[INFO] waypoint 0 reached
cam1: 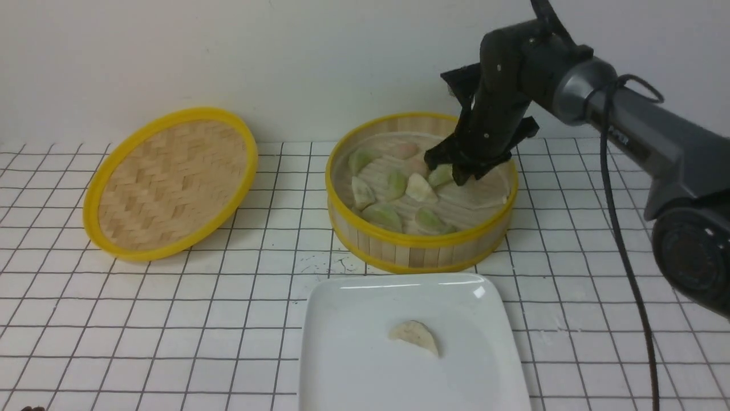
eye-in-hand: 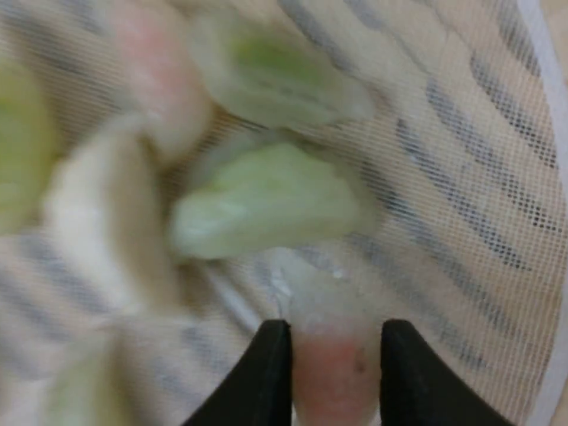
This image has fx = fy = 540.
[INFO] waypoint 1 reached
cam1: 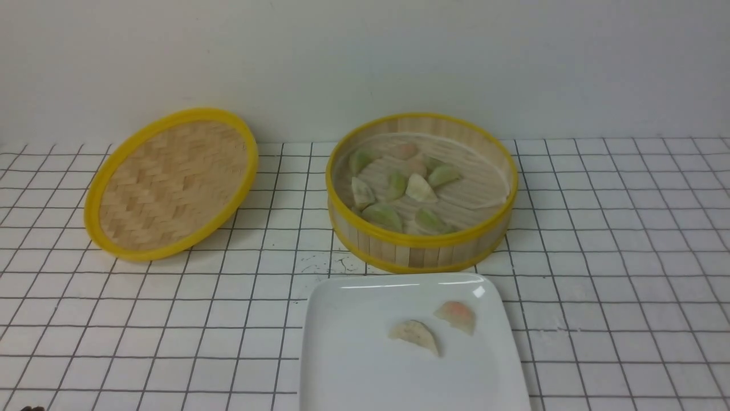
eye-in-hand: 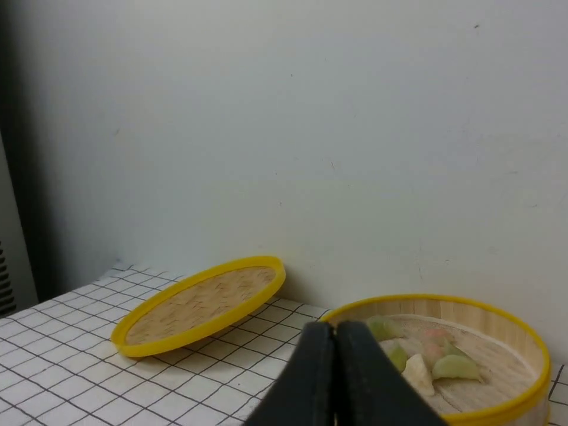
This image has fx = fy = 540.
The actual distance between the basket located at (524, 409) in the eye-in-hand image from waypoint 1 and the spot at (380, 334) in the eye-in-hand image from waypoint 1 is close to 21.4 centimeters.
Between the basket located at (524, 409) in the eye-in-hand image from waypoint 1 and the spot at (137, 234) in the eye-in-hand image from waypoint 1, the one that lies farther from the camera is the spot at (137, 234) in the eye-in-hand image from waypoint 1.
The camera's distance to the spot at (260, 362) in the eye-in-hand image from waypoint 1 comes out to 9.8 centimeters.
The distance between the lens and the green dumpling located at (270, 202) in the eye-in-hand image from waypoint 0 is 13.4 centimeters.
